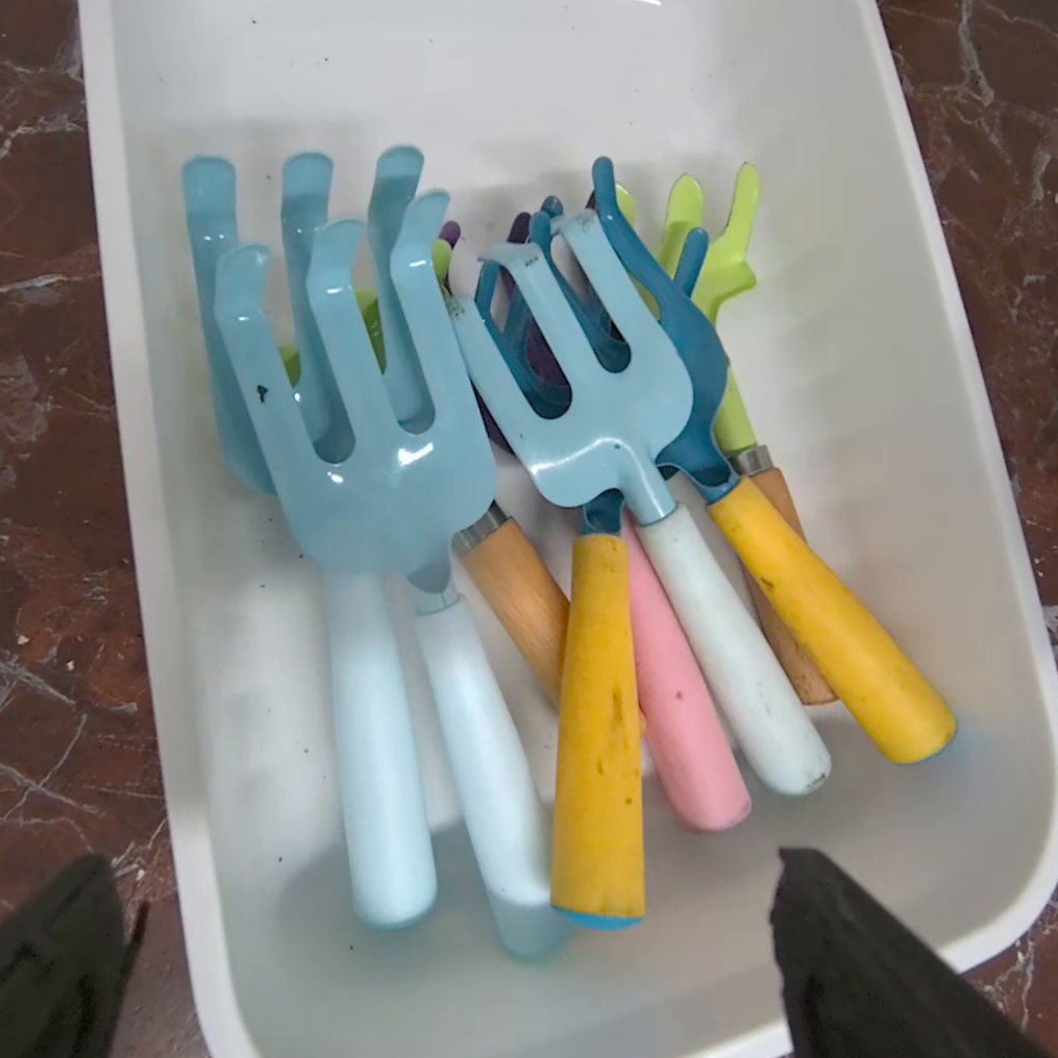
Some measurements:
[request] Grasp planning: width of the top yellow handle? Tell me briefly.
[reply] Around 2.3 centimeters, I'd say.
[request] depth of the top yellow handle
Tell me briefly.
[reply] 20.4 centimeters or so.
